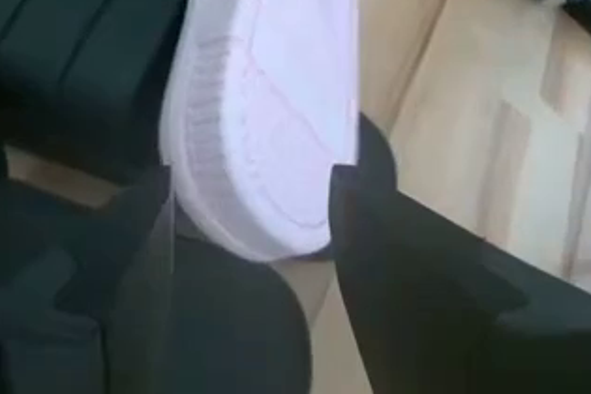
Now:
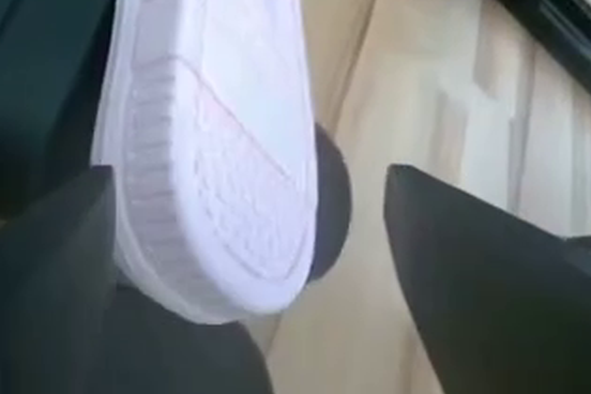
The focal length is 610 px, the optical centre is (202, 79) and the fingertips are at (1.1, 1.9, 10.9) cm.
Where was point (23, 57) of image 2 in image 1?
[112, 40]
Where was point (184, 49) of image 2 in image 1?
[238, 32]
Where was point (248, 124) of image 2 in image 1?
[293, 97]
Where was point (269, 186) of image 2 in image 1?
[308, 149]
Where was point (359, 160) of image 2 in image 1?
[412, 154]
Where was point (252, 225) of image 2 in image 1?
[291, 180]
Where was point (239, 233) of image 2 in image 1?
[278, 180]
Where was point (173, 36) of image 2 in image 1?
[230, 21]
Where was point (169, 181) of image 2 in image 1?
[220, 130]
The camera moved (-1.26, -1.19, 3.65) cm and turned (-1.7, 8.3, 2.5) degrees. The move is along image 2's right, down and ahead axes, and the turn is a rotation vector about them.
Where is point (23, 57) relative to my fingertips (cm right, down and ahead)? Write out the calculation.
In image 1: (112, 40)
Lens distortion: small
Corrected for the turn = (112, 40) rotated by (1.7, -8.3, -2.5) degrees = (17, 26)
Parallax in y = 26 - 57 = -31 px
Pixels from centre = 26 - 79 = -53 px
Depth = (focal length · move down - pixels from centre · move ahead) / parallax = (610 · (-1.19) - (-53) · 3.65) / (-31) = (-725.9 - (-193.45)) / (-31) = -532.45 / (-31) = 17.2 cm
Right of the camera = (x - centre x) · depth / focal length = (23 - 202) · 17.2 / 610 = -5.0 cm
Down from the camera = (y - centre y) · depth / focal length = (57 - 79) · 17.2 / 610 = -0.6 cm
Offset = (right, down, depth) - fingertips = (-5.0, -0.6, 17.2) - (1.1, 1.9, 10.9) = (-6.1, -2.5, 6.3) cm
Would the fingertips close on that exact spot? no
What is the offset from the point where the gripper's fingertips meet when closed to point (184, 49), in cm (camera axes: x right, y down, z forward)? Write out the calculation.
In image 1: (238, 32)
Lens distortion: small
Corrected for the turn = (238, 32) rotated by (1.7, -8.3, -2.5) degrees = (147, 14)
Parallax in x = 147 - 184 = -37 px
Pixels from centre = 147 - 202 = -55 px
Depth = (focal length · move right - pixels from centre · move ahead) / parallax = (610 · (-1.26) - (-55) · 3.65) / (-37) = (-768.6 - (-200.75)) / (-37) = -567.85 / (-37) = 15.3 cm
Right of the camera = (x - centre x) · depth / focal length = (184 - 202) · 15.3 / 610 = -0.5 cm
Down from the camera = (y - centre y) · depth / focal length = (49 - 79) · 15.3 / 610 = -0.8 cm
Offset = (right, down, depth) - fingertips = (-0.5, -0.8, 15.3) - (1.1, 1.9, 10.9) = (-1.6, -2.7, 4.4) cm
Would the fingertips close on that exact spot? no
